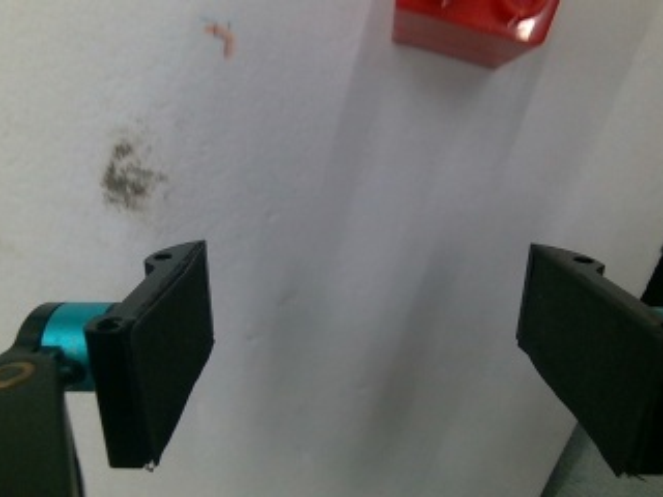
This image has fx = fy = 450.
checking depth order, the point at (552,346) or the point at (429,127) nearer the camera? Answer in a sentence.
The point at (552,346) is closest.

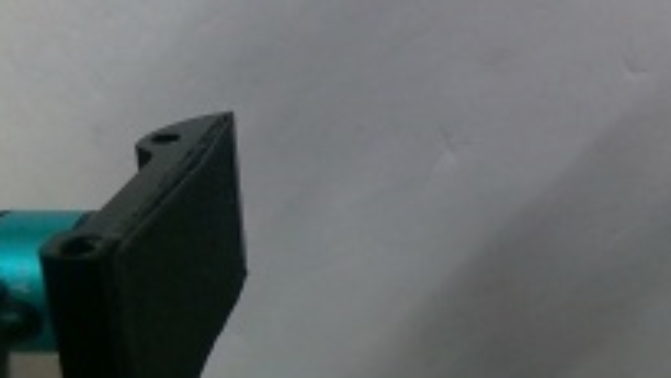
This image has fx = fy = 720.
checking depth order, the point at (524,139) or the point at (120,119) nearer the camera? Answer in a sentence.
The point at (524,139) is closest.

